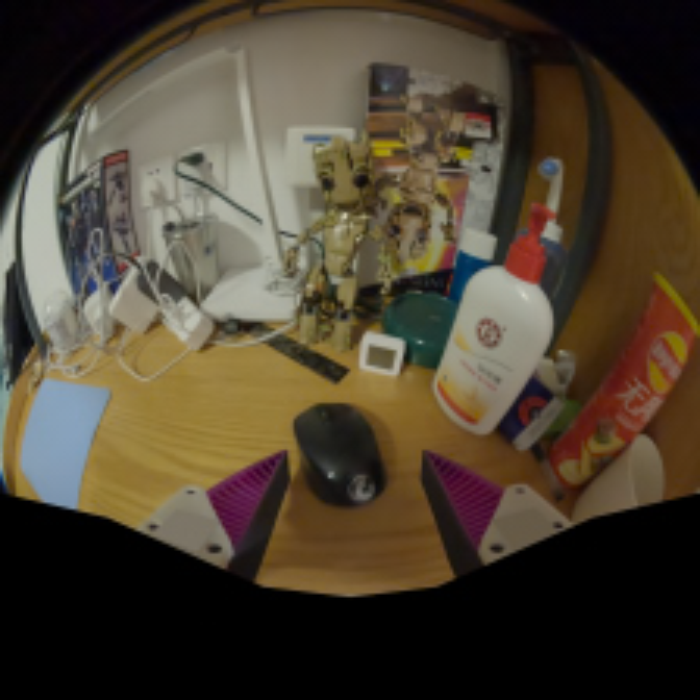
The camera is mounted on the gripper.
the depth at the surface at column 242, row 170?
The camera sees the surface at column 242, row 170 at a depth of 12.7 in.

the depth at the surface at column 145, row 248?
The camera sees the surface at column 145, row 248 at a depth of 14.8 in.

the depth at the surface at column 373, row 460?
The camera sees the surface at column 373, row 460 at a depth of 7.2 in.

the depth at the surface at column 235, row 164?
The camera sees the surface at column 235, row 164 at a depth of 12.4 in.

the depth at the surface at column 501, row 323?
The camera sees the surface at column 501, row 323 at a depth of 6.6 in.

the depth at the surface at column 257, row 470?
The camera sees the surface at column 257, row 470 at a depth of 5.0 in.

